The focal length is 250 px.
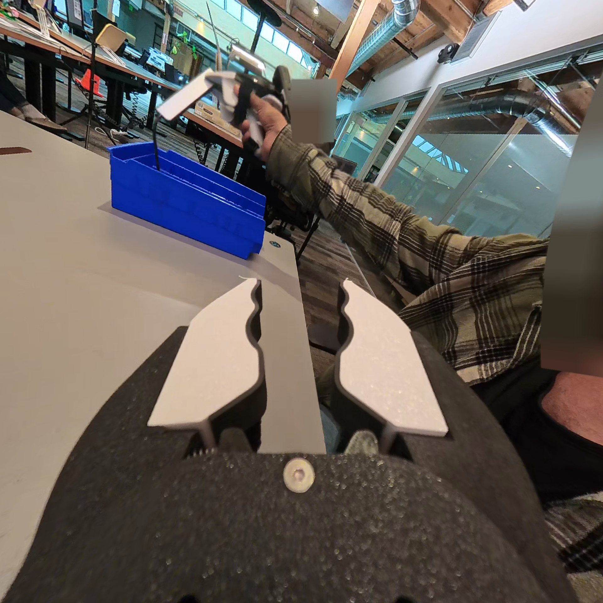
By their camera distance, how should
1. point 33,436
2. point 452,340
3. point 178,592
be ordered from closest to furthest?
1. point 178,592
2. point 33,436
3. point 452,340

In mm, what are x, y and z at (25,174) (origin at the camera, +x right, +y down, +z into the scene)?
(-465, -215, 427)

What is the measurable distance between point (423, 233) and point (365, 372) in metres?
0.444

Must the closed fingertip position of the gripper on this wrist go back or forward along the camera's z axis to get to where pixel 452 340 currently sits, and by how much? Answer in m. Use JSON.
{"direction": "forward", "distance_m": 0.226}

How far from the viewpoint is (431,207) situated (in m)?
3.307

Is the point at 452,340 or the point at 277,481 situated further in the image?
the point at 452,340

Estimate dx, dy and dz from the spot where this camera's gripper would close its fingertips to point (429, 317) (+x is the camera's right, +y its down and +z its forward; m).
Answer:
(0.212, 0.036, 0.276)

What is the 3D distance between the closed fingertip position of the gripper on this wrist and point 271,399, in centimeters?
20.9

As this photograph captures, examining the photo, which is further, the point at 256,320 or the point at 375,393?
the point at 256,320

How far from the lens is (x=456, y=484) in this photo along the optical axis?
0.171 ft

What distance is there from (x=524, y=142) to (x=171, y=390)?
4.249m

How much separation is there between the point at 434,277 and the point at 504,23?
3935 mm

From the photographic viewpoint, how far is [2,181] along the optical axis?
1.267 feet

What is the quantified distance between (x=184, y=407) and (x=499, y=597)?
0.067 meters

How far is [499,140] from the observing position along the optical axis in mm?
3040

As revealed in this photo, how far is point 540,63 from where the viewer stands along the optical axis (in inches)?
84.64

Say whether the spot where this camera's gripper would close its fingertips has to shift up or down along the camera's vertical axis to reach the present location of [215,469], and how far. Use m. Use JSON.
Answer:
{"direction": "down", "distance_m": 0.043}

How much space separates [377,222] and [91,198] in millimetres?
529

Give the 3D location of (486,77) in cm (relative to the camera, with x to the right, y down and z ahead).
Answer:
(195.5, -236.5, 266.6)

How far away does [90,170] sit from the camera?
21.71 inches

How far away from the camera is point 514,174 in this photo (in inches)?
114.11

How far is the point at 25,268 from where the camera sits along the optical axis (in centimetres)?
28.8

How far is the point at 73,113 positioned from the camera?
9.968 ft

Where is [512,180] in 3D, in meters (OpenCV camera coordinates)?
(2.419, -1.385, 2.902)

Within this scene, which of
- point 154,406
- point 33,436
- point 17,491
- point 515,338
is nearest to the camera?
point 154,406
